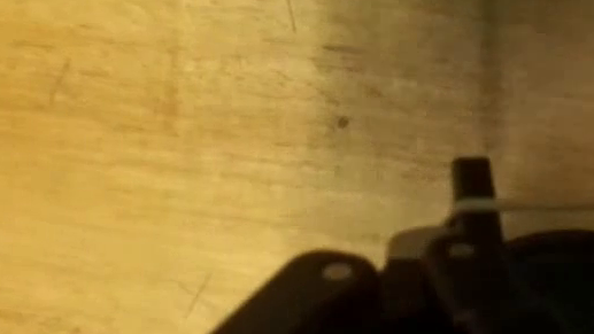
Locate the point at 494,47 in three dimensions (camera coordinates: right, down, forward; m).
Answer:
(0.060, -0.036, 0.251)

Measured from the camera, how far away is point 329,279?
0.389 feet

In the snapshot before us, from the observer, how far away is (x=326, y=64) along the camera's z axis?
263 millimetres

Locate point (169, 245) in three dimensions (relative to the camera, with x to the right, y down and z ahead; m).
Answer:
(-0.042, 0.026, 0.300)

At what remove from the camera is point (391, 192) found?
0.277 m

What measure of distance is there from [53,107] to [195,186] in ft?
0.171

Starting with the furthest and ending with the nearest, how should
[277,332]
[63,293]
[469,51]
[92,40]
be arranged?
[63,293] → [92,40] → [469,51] → [277,332]

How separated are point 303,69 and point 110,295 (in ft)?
0.363

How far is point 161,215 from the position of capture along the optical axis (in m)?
0.296

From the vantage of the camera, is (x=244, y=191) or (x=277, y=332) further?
(x=244, y=191)

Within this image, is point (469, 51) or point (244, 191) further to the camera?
point (244, 191)

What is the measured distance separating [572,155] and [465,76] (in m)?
0.043

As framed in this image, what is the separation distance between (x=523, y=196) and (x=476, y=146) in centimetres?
2.3

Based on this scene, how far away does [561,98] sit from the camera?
0.253 meters

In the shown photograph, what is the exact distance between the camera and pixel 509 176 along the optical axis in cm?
26.7

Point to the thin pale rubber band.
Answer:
(573,204)

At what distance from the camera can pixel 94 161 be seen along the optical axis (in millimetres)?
293

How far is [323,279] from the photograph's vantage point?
119 mm
